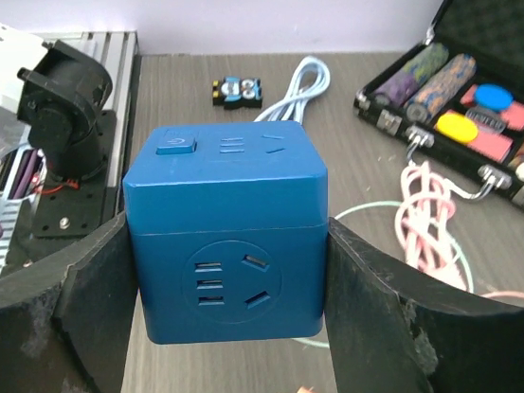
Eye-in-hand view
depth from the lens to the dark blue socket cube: 4 inches
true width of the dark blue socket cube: 2 inches
